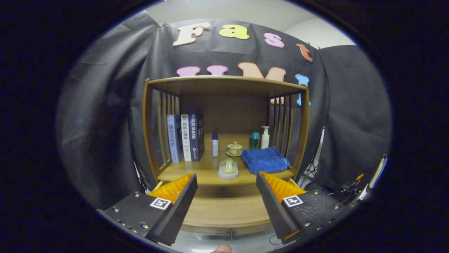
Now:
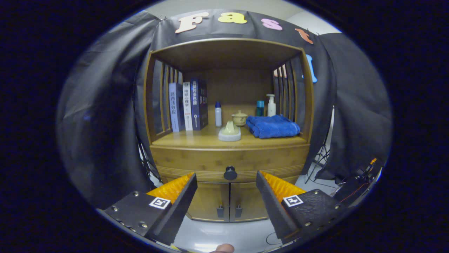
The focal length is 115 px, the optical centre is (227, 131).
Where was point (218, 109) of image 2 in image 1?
[215, 141]
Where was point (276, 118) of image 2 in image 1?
[269, 152]
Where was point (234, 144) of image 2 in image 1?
[232, 182]
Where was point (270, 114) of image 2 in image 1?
[263, 146]
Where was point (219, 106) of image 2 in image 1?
[216, 138]
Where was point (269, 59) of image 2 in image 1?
[269, 92]
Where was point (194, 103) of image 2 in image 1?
[193, 137]
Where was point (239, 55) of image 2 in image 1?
[239, 89]
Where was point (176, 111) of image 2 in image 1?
[176, 144]
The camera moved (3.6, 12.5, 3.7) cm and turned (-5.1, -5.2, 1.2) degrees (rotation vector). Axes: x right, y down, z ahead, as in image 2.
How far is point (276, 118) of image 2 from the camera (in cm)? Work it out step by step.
In image 1: (269, 152)
Lens distortion: too large to triangulate
Depth ≈ 45.8 cm
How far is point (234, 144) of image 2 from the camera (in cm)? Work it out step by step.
In image 1: (232, 182)
Lens distortion: too large to triangulate
Depth ≈ 33.1 cm
